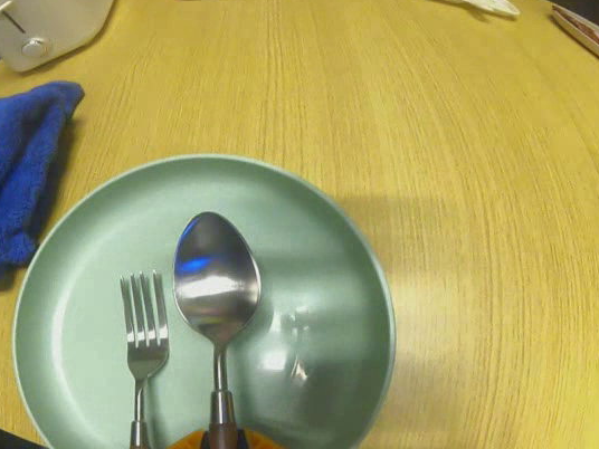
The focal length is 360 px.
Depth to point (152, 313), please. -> 15.4cm
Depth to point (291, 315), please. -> 15.5cm
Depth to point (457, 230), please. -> 18.3cm
